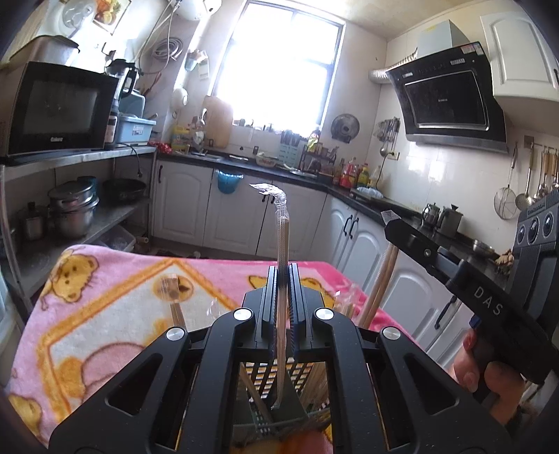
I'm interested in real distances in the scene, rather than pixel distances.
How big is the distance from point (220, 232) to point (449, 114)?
69.51 inches

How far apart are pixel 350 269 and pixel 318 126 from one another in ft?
4.93

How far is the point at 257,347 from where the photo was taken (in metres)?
0.07

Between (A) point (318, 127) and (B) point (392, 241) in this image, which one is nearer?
(B) point (392, 241)

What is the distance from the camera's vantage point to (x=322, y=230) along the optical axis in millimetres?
1547

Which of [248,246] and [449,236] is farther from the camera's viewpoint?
[248,246]

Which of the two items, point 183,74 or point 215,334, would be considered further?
point 183,74

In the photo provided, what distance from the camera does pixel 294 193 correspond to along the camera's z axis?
152.0 cm

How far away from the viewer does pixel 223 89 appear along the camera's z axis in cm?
175.5

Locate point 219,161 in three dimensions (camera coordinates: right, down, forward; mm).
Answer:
(-415, -429, 1420)

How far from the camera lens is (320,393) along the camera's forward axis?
0.18 m

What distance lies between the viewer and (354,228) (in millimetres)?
1147

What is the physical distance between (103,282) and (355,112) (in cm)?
231.6

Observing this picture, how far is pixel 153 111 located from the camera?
1352 millimetres

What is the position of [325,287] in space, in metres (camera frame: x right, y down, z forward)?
(0.128, 0.178, 0.564)

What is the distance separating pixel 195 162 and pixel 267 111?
0.98 meters

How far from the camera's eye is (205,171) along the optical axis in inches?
53.71

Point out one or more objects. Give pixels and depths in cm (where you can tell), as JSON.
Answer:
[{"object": "dark slotted utensil holder", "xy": [279, 415]}, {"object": "pink bear-print blanket", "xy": [104, 300], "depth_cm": 29.3}, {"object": "microwave", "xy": [59, 108]}]
